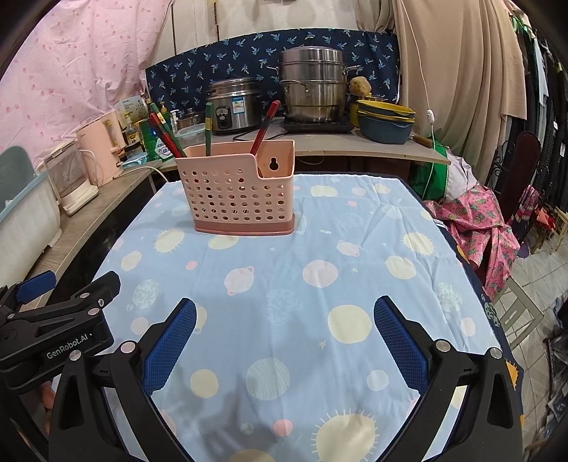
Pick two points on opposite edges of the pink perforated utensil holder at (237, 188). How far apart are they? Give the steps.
True span ≈ 16.0 cm
Edge pixels: (234, 141), (237, 235)
Apparent span = √((237 - 234)² + (235 - 141)²) = 94 px
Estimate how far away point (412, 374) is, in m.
0.06
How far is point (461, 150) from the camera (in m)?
0.92
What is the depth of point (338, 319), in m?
0.24
